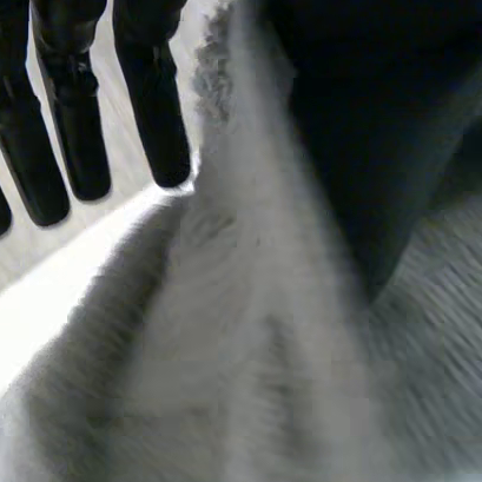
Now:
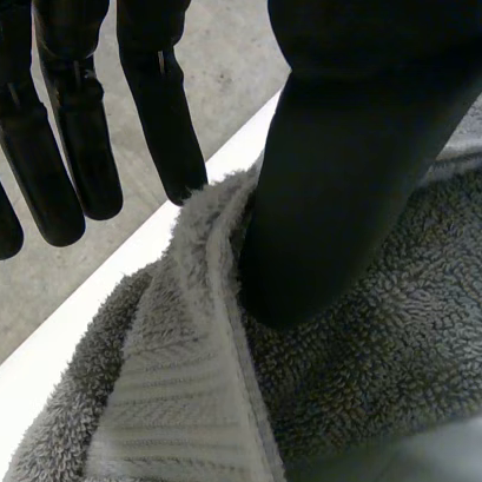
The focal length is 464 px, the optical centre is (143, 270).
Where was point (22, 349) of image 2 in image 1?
[2, 305]
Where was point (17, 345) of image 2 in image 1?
out of view
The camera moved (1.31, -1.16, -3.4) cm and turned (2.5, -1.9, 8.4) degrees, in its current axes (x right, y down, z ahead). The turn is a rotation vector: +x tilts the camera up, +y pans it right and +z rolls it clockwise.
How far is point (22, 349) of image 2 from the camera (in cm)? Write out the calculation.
In image 1: (2, 305)
Lens distortion: small
Corrected for the turn = (2, 305) rotated by (-2.5, 1.9, -8.4) degrees = (26, 344)
Shift in y = 344 − 349 = -5 px, too small to triangulate
Depth ≈ 60.9 cm
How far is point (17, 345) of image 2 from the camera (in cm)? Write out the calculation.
In image 1: out of view, so can't triangulate
Depth ≈ 63.0 cm
